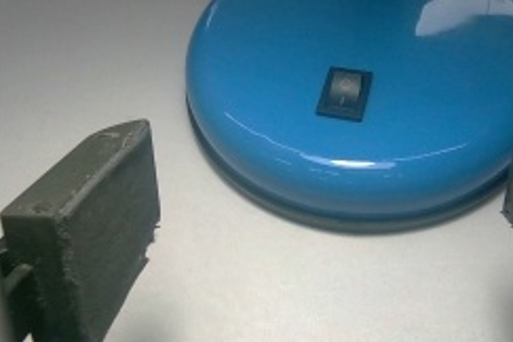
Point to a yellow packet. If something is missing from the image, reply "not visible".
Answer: not visible
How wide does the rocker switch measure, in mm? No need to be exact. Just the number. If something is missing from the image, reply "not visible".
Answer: 15
